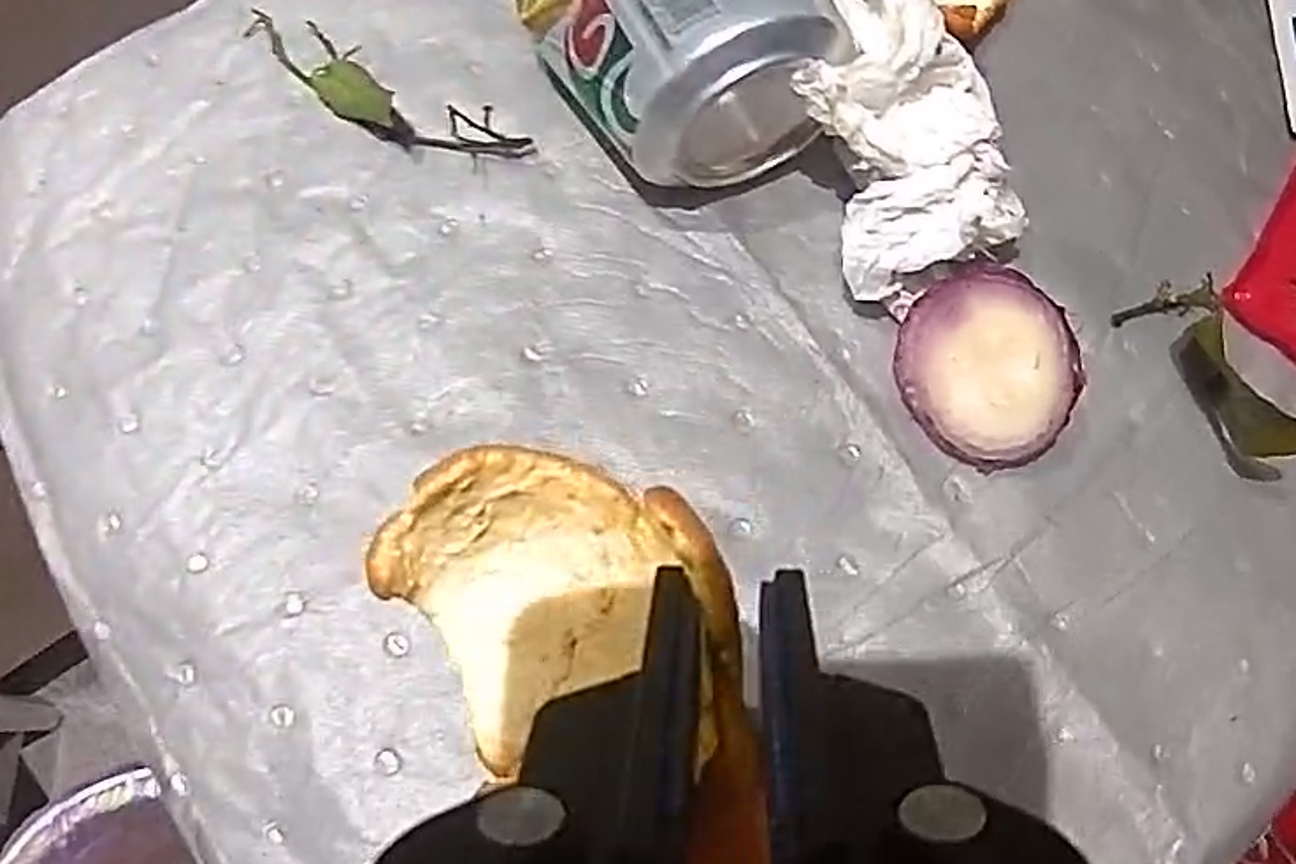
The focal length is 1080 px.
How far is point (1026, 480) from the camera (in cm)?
27.3
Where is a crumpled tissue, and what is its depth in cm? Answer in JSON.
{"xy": [917, 141], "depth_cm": 27.0}
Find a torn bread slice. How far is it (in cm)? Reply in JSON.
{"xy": [531, 583], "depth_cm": 13.0}
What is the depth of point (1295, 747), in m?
0.250
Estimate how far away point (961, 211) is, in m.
0.270
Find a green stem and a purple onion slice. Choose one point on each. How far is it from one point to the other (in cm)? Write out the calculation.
Green stem: pixel (374, 99), depth ~ 28.9 cm
Purple onion slice: pixel (987, 364), depth ~ 26.6 cm
Gap in the image plane ~ 18.1 cm
Depth gap = 28.9 - 26.6 = 2.3 cm
Straight-line distance = sqrt(gap in the image plane**2 + depth gap**2) = sqrt(18.1**2 + 2.3**2) = 18.2 cm
